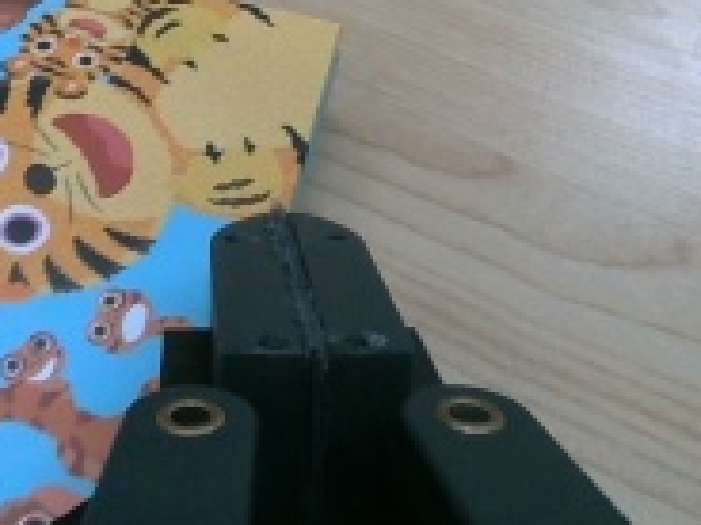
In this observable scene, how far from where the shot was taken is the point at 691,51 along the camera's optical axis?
0.597 feet

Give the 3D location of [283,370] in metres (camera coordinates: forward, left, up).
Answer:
(0.076, 0.006, -0.010)

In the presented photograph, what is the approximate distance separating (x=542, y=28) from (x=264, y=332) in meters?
0.12

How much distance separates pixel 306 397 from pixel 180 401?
0.01 meters

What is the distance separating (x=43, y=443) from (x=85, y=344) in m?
0.01

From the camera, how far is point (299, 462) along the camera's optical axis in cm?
7.8

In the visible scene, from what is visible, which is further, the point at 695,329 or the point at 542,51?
the point at 542,51

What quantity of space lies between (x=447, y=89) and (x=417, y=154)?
0.02 m

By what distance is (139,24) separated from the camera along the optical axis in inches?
5.73

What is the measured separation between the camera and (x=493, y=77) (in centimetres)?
17.1

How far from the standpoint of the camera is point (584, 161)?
0.535 feet

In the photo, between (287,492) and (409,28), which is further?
(409,28)

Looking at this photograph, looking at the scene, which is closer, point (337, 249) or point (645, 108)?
point (337, 249)

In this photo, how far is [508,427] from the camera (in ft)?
0.24

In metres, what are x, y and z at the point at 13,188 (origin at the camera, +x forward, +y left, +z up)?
(0.128, 0.055, 0.012)

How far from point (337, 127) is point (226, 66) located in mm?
28

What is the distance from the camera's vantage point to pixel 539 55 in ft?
0.58

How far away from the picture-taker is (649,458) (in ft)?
0.44

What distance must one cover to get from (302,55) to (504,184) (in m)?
0.04

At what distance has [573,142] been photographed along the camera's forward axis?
16.5cm

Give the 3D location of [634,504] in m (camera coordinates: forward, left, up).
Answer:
(0.130, -0.041, -0.035)

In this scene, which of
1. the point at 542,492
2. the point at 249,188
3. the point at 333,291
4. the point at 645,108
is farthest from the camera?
the point at 645,108

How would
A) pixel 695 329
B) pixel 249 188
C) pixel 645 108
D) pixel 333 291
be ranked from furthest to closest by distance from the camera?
pixel 645 108
pixel 695 329
pixel 249 188
pixel 333 291
